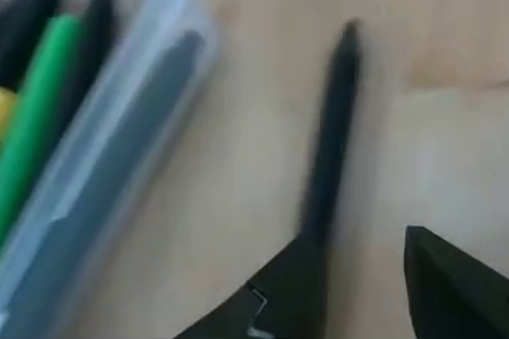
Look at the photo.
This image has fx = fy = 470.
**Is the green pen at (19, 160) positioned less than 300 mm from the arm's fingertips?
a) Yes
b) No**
a) Yes

